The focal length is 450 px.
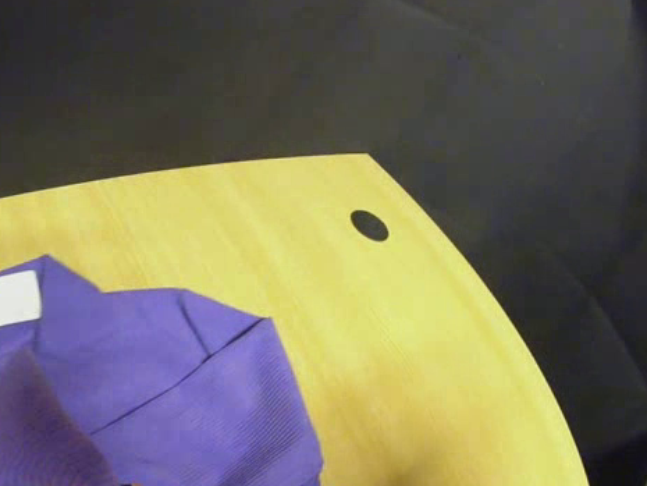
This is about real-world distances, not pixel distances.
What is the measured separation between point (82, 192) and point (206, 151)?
0.508ft

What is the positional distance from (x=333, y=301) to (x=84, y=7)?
15.21 inches

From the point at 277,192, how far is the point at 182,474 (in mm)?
393

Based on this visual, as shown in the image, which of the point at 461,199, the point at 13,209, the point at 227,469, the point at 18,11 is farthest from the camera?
the point at 461,199

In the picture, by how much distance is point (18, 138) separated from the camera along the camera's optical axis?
316mm

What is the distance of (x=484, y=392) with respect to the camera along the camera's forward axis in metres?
0.508

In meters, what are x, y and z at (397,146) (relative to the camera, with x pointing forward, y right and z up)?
(0.733, 0.136, 0.179)

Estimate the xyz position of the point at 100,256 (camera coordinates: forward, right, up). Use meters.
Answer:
(0.387, -0.212, -0.012)

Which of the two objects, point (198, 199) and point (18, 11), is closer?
point (18, 11)

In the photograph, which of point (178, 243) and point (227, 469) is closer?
point (227, 469)

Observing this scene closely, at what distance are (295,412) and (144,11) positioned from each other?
1.229ft

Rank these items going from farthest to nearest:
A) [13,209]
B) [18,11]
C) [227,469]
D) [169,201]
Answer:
[169,201], [13,209], [227,469], [18,11]

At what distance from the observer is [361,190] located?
660 mm

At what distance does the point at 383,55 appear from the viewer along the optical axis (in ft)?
1.655

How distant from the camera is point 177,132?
1.443 feet

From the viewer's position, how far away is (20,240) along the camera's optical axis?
0.356 m

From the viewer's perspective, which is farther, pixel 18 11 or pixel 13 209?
pixel 13 209

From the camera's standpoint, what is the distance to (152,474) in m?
0.264

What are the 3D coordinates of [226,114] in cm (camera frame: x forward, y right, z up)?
(45.8, -9.2, 15.6)

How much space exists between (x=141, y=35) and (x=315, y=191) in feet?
1.115

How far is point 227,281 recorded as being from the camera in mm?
434

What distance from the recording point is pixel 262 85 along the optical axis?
0.443 m

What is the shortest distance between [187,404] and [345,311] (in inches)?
8.43
